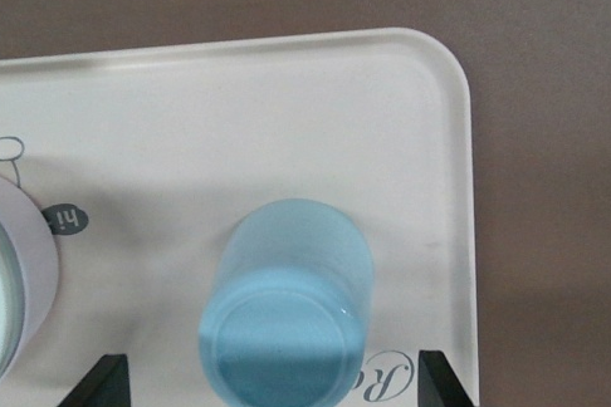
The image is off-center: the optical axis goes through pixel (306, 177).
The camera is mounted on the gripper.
Question: To reach the light blue cup, what x, y, z offset in centimeters should be added to the fingertip position? Axes are the camera's: x right, y down, z forward.
Answer: [0.3, -1.6, -1.0]

